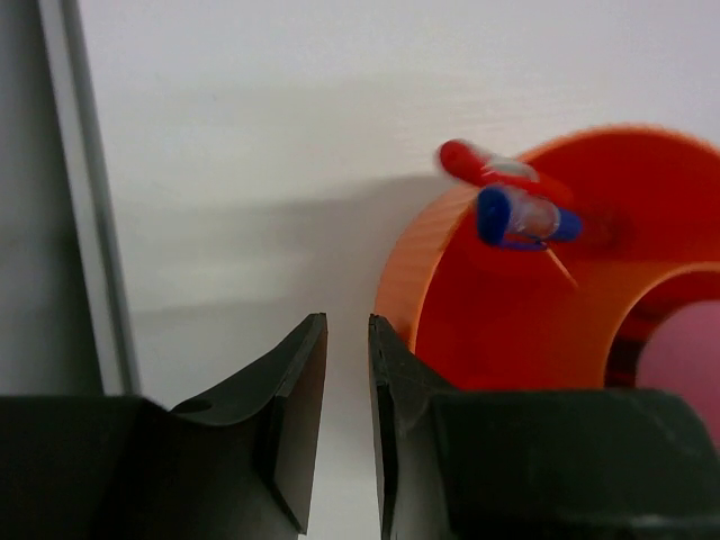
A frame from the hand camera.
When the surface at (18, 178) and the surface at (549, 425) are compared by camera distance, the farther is the surface at (18, 178).
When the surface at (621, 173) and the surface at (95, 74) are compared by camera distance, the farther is the surface at (95, 74).
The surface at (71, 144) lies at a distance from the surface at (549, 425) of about 0.231 metres.
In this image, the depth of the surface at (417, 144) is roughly 0.218 metres.
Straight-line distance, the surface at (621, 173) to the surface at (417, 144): 0.092 metres.
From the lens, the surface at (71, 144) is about 0.197 metres away.
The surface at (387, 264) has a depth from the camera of 0.213 metres.
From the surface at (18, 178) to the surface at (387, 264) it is 0.174 metres.
